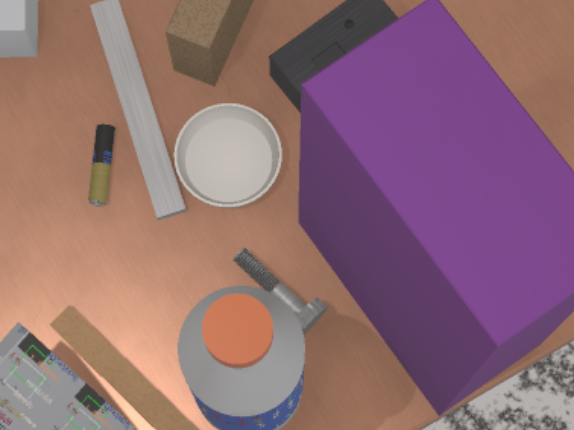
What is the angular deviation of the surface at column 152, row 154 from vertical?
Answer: 90°
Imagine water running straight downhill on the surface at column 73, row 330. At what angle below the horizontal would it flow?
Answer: 0°
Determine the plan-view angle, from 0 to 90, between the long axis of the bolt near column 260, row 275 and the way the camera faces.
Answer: 46°
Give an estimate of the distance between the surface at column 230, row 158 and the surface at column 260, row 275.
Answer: 3 in
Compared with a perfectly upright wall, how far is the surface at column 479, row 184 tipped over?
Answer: 90°
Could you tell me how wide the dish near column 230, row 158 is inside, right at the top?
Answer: 2 in
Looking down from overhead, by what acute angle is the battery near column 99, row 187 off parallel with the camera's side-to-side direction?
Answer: 86°
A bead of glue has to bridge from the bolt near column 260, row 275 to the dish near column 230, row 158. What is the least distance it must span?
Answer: 1 in
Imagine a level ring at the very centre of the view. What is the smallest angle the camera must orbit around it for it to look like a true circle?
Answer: 14°
